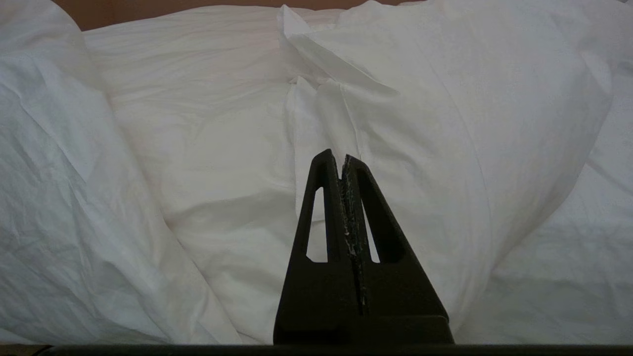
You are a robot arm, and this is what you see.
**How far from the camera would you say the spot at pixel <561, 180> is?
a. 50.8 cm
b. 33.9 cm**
b

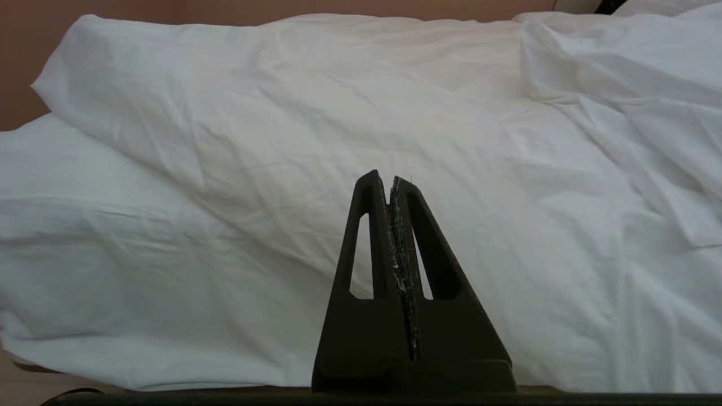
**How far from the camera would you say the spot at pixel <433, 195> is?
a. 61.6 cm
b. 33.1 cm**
b

